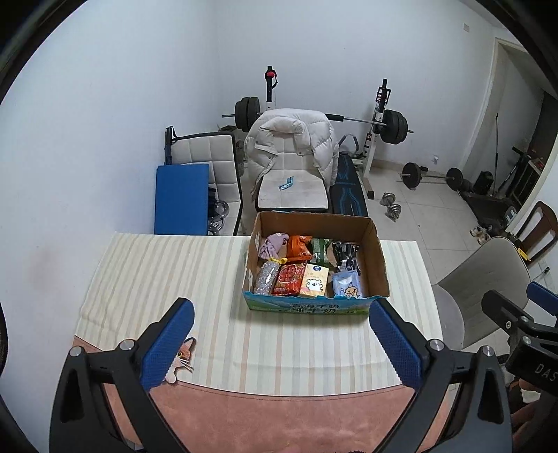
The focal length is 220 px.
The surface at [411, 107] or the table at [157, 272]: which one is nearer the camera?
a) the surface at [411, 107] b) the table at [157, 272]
b) the table at [157, 272]
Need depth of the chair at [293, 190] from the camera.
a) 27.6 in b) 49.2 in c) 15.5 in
b) 49.2 in
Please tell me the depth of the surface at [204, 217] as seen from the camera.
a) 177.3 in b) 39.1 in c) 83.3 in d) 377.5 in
b) 39.1 in
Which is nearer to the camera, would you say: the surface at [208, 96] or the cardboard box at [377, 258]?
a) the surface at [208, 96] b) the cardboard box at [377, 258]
b) the cardboard box at [377, 258]
